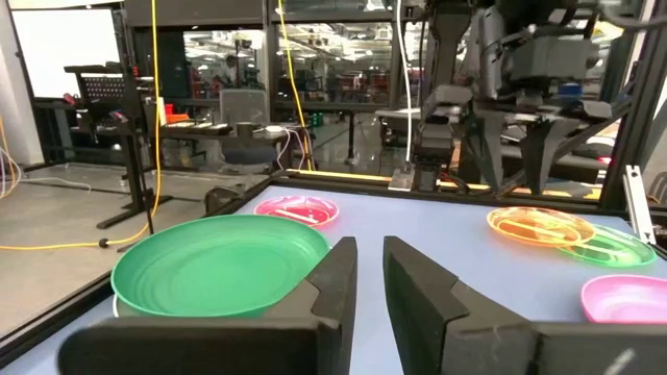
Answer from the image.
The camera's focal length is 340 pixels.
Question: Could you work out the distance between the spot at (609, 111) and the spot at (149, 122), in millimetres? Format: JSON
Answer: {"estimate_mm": 2370}

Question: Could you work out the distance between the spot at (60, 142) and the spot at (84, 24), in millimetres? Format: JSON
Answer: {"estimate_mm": 1565}

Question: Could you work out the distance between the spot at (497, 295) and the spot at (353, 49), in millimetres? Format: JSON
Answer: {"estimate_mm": 3471}

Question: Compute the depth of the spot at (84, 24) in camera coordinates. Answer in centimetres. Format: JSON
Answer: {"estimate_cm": 322.9}

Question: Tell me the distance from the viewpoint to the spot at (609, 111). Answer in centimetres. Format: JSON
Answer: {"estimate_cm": 33.2}

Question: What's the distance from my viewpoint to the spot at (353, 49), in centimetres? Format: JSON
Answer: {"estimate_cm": 349.6}

